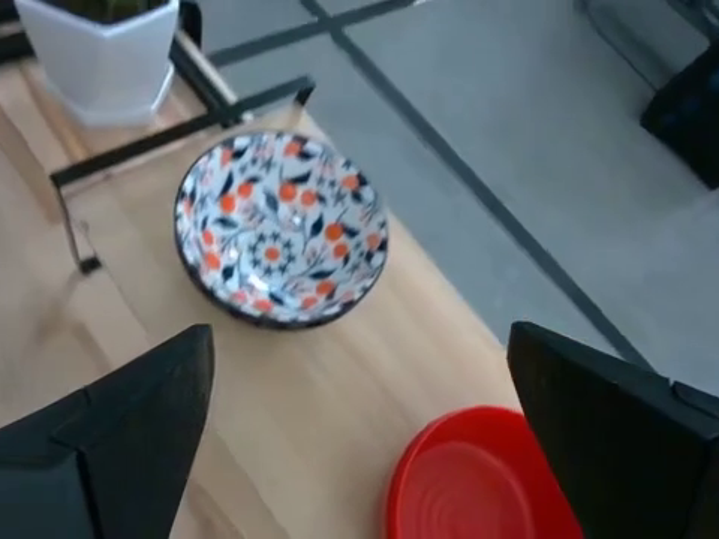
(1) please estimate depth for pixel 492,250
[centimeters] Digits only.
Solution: 176.0
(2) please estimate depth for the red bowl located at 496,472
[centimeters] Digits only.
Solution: 30.1
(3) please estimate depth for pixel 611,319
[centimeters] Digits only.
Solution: 179.8
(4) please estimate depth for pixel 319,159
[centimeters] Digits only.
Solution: 29.8
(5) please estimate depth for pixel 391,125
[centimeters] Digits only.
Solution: 188.7
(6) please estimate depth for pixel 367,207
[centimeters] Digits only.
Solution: 29.5
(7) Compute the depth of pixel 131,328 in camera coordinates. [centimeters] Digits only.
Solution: 42.4
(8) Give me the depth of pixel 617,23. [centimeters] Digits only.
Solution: 272.4
